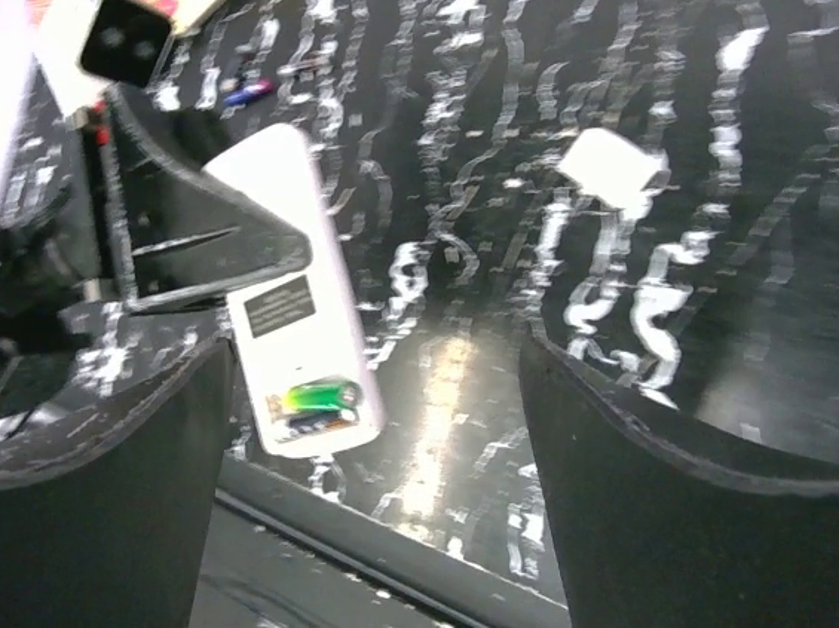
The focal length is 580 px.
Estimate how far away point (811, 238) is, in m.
0.321
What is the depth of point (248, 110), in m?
0.519
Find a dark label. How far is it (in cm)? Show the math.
Location: (285, 305)
Edges: (272, 290), (286, 324)
Size in the image = sqrt((286 - 272)^2 + (324 - 290)^2) = 37 px
Actual size ≈ 1.5 cm
Distance = focal length * actual size / size in the image = 580 * 1.5 / 37 = 23.5 cm
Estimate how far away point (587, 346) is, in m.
0.367
